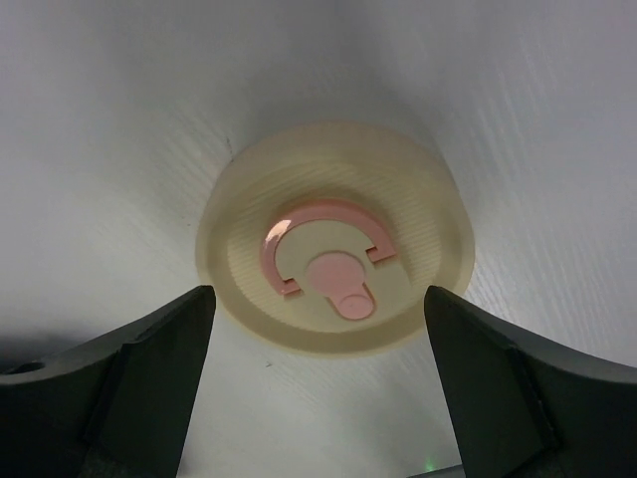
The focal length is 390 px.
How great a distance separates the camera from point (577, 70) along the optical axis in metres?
0.130

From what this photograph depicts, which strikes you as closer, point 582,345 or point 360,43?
point 360,43

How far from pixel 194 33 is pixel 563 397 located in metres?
0.139

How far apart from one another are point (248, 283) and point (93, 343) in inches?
3.33

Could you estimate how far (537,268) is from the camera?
183 millimetres

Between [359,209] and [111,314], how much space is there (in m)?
0.151

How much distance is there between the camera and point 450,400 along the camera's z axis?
0.121 metres

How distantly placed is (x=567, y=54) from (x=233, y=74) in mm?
111

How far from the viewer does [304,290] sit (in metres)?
0.172

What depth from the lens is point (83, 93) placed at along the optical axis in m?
0.138

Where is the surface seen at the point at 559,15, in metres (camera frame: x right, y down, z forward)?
(0.074, -0.071, 0.120)

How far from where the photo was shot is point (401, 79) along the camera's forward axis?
0.436ft

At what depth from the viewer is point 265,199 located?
146 millimetres

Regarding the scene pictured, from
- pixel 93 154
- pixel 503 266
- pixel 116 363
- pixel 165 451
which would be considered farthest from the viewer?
pixel 503 266

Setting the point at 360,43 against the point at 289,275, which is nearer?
the point at 360,43

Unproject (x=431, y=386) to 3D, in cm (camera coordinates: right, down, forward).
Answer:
(6.8, 9.0, 24.3)

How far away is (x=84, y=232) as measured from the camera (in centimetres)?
17.5
